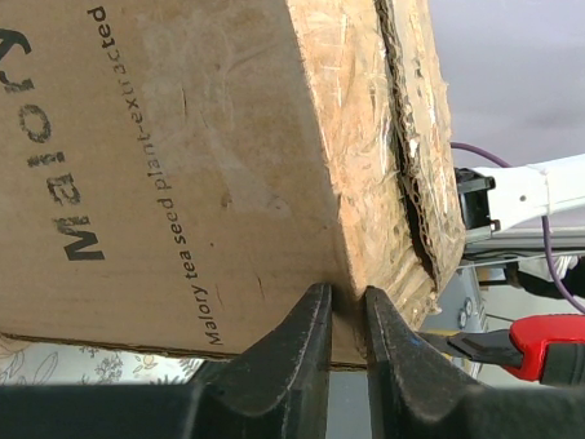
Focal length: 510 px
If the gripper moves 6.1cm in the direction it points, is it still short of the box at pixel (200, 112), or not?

Nope

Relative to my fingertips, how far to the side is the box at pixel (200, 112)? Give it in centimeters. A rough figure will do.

Left: 4cm

